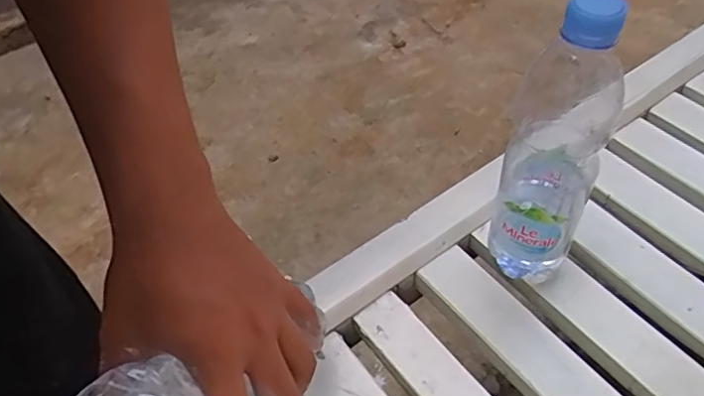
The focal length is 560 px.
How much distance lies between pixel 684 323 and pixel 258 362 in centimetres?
35.1

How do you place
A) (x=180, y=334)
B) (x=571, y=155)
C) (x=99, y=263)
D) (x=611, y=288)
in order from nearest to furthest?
(x=180, y=334) → (x=571, y=155) → (x=611, y=288) → (x=99, y=263)

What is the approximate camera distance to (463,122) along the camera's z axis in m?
1.208

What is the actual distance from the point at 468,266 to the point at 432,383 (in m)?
0.114

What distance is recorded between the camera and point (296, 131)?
1.218 m

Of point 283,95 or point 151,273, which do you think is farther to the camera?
point 283,95

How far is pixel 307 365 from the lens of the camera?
1.059 ft

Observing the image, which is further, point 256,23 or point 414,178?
point 256,23

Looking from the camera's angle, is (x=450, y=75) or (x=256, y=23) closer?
(x=450, y=75)

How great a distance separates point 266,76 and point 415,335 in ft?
3.296

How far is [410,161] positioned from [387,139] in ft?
0.221

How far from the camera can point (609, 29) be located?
0.965 ft

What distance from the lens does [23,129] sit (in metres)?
1.291

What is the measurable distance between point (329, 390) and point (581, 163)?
0.848ft

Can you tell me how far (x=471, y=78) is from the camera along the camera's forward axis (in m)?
1.303

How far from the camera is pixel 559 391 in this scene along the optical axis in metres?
0.401

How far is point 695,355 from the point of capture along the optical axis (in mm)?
418

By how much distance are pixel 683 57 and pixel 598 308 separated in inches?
15.29

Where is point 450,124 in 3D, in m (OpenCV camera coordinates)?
(0.214, -0.159, 1.208)

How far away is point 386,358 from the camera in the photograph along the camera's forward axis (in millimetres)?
439

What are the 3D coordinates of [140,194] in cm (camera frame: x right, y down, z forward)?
(-10.4, -0.2, 28.5)

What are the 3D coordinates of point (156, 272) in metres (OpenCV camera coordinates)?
(-0.096, 0.037, 0.282)

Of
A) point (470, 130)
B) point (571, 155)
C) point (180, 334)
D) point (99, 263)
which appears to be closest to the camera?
point (180, 334)
